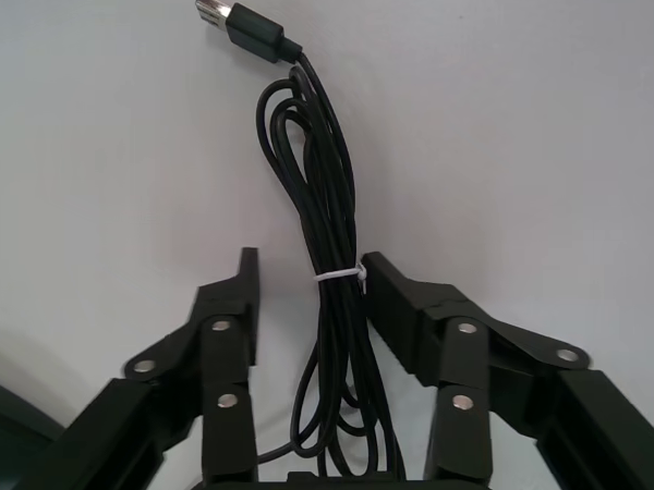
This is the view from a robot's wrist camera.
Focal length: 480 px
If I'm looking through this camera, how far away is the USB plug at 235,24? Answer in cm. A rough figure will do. It's 15 cm away.
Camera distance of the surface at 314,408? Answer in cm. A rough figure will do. About 18 cm from the camera.
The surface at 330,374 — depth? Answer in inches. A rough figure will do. 7 in.
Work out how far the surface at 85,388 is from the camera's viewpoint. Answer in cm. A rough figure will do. The surface at 85,388 sits about 19 cm away.
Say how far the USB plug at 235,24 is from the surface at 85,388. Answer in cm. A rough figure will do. roughly 16 cm
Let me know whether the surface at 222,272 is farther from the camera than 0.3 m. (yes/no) No.
